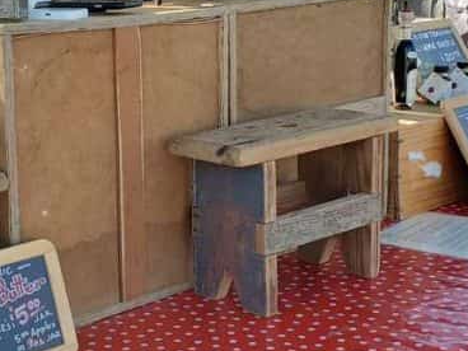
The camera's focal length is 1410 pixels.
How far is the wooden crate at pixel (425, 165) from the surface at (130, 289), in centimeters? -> Best guess: 67.2 centimeters.
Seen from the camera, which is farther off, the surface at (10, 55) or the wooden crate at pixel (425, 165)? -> It's the wooden crate at pixel (425, 165).
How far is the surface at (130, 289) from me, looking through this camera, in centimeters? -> The depth is 196.8 centimeters.
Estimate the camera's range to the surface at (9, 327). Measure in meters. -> Depth: 1.771 meters.
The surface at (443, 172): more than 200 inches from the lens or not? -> no
